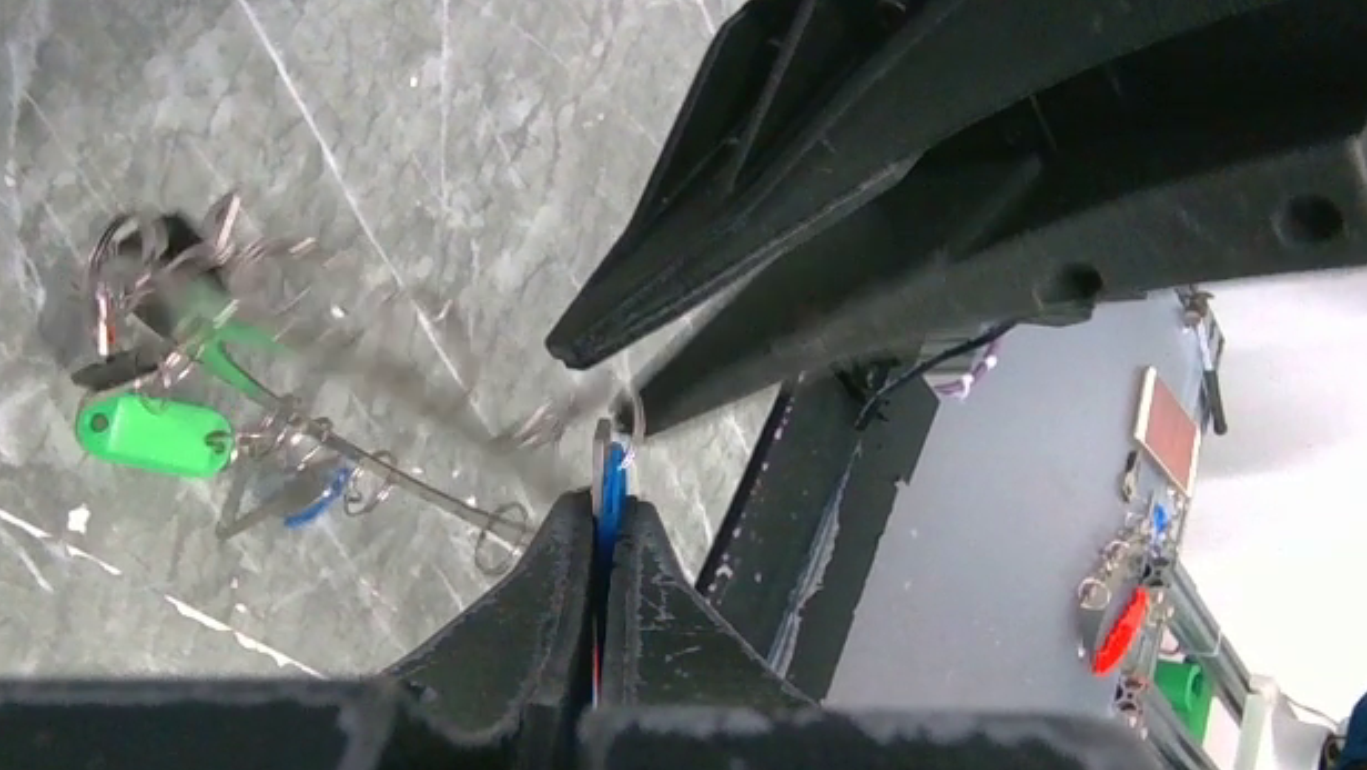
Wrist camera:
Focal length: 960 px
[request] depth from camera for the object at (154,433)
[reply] Approx. 31.0 cm.
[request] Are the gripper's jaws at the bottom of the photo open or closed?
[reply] Closed on a thin object
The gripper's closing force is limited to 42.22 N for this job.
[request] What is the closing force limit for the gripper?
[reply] The closing force limit is 42.22 N.
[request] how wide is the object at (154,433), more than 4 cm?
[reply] No.
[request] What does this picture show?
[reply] A robot gripper holds a thin blue item above a grey marbled surface, with a cluster of keys and a green tag to the left, another black gripper above, and a table with small items on the right.
